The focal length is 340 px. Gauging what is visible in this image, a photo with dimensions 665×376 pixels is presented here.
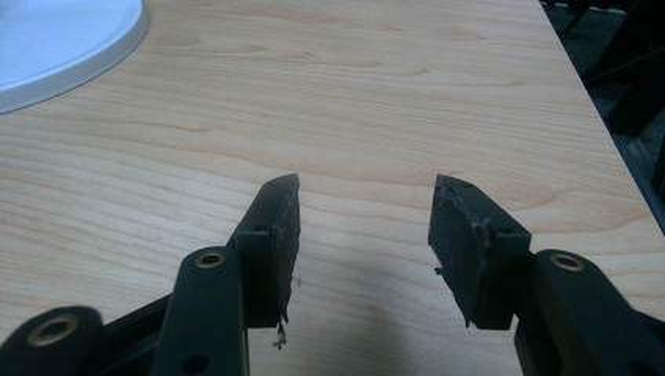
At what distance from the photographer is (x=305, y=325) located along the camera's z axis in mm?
122

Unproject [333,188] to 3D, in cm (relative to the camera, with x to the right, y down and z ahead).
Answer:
(0.1, 0.1, 16.4)

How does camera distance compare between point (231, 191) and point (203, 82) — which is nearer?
point (231, 191)

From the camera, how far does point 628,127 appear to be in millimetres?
1130

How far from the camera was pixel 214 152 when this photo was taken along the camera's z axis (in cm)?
17.7

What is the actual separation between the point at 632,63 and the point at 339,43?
119.7 centimetres

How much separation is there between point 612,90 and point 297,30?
150.6cm

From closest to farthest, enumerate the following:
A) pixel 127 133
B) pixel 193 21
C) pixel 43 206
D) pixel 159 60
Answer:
1. pixel 43 206
2. pixel 127 133
3. pixel 159 60
4. pixel 193 21

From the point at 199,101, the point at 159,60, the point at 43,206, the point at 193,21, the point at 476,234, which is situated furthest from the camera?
the point at 193,21

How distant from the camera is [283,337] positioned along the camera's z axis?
11.6cm

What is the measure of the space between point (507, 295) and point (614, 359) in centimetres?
2.8

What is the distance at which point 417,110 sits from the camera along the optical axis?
8.15 inches

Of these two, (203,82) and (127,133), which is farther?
(203,82)

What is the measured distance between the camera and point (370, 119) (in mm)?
199

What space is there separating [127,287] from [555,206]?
7.50 inches

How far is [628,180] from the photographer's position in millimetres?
176

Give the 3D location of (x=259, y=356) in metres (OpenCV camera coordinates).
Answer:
(-0.024, 0.057, 0.115)

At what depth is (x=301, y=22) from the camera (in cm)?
27.7

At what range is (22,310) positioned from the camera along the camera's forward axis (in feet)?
0.397

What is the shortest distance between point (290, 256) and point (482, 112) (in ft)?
0.563

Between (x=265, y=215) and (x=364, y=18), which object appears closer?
(x=265, y=215)

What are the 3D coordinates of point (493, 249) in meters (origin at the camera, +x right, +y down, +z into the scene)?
(0.033, 0.013, 0.070)

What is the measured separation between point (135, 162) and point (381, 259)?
0.130 metres
